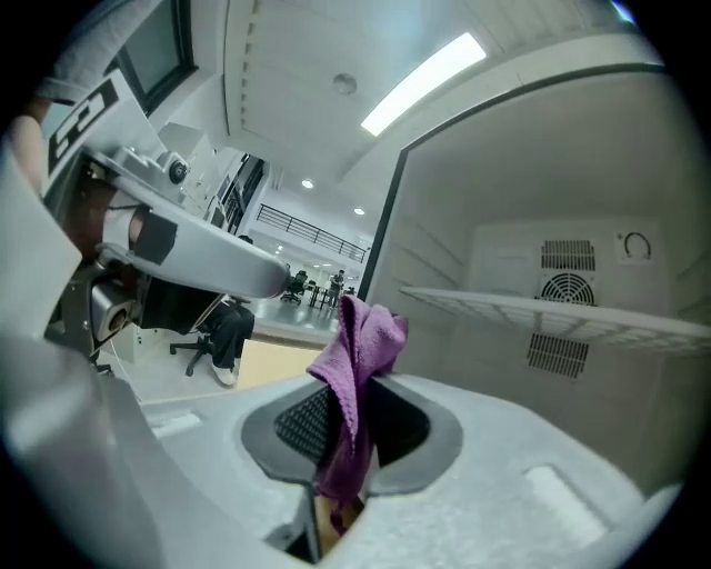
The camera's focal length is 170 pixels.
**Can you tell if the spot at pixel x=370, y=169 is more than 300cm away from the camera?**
No.

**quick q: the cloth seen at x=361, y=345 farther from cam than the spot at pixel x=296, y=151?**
No.

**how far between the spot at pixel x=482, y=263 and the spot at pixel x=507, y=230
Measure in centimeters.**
approx 7.9cm

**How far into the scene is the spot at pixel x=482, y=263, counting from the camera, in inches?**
Estimated at 10.8in.

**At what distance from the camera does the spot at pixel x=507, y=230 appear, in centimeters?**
Roughly 24.1cm from the viewpoint.

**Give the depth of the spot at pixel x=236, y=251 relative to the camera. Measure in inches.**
About 2.6in.

